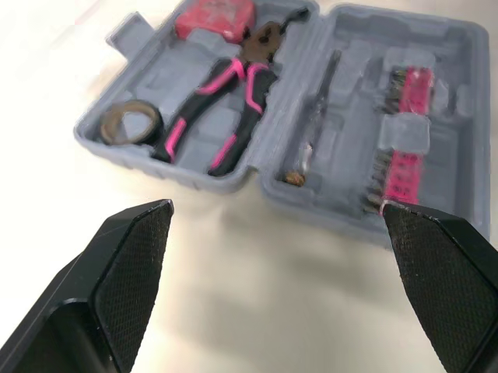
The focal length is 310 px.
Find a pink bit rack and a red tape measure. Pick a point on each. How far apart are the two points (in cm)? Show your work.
Pink bit rack: at (403, 179), depth ≈ 17.1 cm
Red tape measure: at (215, 16), depth ≈ 25.8 cm
Offset across the image ≈ 18.1 cm
Depth offset = 25.8 - 17.1 = 8.7 cm
Distance = √(offset across the image² + depth offset²) = √(18.1² + 8.7²) = 20.1 cm
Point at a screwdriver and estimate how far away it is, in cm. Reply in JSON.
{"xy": [321, 102], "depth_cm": 21.1}
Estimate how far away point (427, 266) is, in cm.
7.8
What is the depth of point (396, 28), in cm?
24.3
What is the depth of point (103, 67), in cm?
27.5
